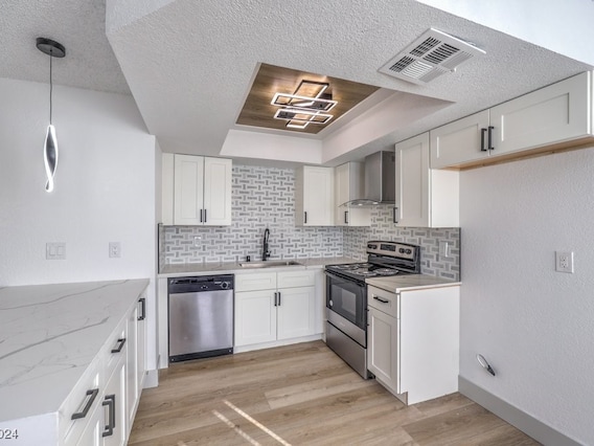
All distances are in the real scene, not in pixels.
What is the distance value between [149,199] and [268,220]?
1.65 meters

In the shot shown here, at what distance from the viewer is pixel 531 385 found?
76.3 inches

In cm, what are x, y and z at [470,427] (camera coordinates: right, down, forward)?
(120, 142, 201)

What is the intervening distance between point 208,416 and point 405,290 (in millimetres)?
1743

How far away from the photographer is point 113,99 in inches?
91.1

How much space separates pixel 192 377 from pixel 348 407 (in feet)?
4.64

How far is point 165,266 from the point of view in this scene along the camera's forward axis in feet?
10.5

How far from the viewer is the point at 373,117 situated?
2600 mm

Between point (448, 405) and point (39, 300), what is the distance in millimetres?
2951

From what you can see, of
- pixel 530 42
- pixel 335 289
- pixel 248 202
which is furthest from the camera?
pixel 248 202

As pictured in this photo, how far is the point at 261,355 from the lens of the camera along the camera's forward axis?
10.0 feet

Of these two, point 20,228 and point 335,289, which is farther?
point 335,289

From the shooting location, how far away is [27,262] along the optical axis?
6.92 ft

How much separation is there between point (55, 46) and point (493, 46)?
2.32 m

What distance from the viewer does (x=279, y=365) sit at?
9.31 feet

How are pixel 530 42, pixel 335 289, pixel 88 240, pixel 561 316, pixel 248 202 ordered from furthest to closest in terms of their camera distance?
pixel 248 202
pixel 335 289
pixel 88 240
pixel 561 316
pixel 530 42

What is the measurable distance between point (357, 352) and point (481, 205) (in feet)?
5.49

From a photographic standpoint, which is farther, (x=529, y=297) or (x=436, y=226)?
(x=436, y=226)

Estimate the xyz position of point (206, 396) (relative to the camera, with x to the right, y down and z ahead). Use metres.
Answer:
(-0.74, 1.42, 2.33)

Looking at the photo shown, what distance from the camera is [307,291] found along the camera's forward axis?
11.1 ft

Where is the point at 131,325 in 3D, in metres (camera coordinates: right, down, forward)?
(-1.05, 0.65, 1.79)

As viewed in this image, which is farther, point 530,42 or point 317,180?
point 317,180

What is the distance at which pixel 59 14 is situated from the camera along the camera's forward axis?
1403 millimetres
